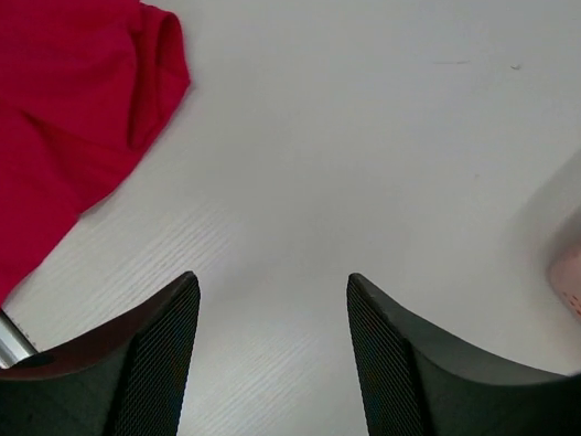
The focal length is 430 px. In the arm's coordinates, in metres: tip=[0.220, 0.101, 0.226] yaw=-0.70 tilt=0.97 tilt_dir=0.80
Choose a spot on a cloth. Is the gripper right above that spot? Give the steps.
Cloth: pixel (57, 76)
Spot straight below the gripper: (249, 276)
Gap right in the picture ≈ -0.154 m
Gap up in the picture ≈ 0.155 m
Picture right, in the arm's axes = (cos(yaw), sin(yaw)) = (cos(-0.70), sin(-0.70)) = (0.765, -0.644)
Picture up, in the arm's axes = (-sin(yaw), cos(yaw)) = (0.644, 0.765)
Move = gap right × picture right + gap up × picture up = -0.154 × (0.765, -0.644) + 0.155 × (0.644, 0.765) = (-0.018, 0.218) m
New position = tip + move = (0.220, 0.101) + (-0.018, 0.218) = (0.202, 0.319) m
Length of the move = √((-0.018)² + 0.218²) = 0.219 m
Lined up (within 0.02 m)? 0.219 ≥ 0.02, so no
